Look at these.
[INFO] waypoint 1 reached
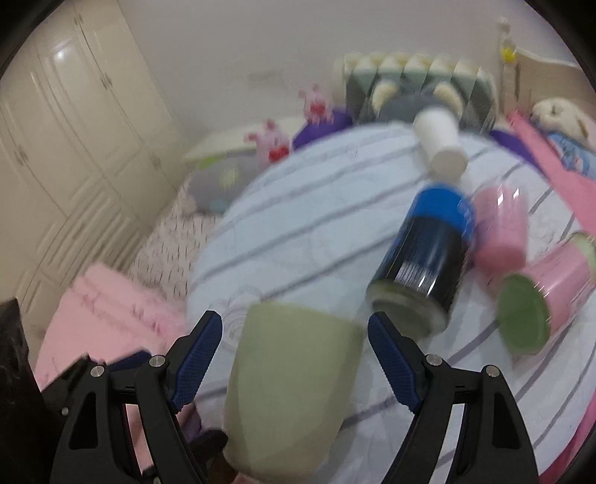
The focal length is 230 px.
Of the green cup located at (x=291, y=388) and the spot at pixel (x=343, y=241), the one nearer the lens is the green cup located at (x=291, y=388).
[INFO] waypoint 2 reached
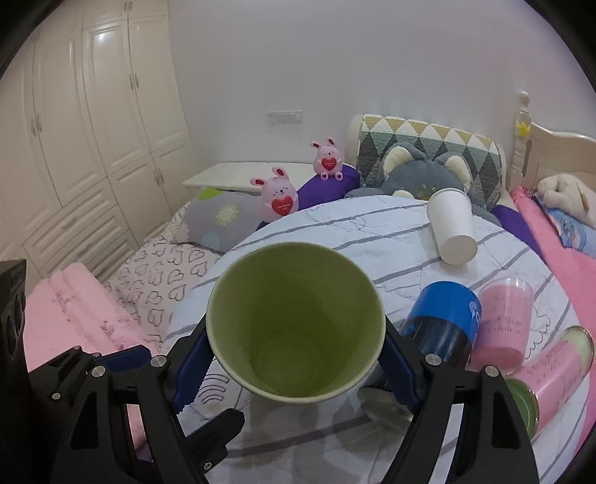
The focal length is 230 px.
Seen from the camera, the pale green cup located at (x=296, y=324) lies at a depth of 0.155 m.
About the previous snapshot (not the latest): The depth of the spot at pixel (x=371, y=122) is 0.756 m.
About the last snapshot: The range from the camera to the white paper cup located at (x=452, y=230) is 0.223 m.
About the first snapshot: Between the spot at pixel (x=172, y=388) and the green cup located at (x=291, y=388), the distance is 0.057 m.
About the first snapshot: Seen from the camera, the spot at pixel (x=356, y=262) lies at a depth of 0.206 m.
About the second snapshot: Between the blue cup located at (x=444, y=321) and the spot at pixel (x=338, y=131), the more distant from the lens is the spot at pixel (x=338, y=131).
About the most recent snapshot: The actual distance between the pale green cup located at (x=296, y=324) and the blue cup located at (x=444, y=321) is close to 0.103 m.
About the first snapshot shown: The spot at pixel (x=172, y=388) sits 0.062 m from the camera.
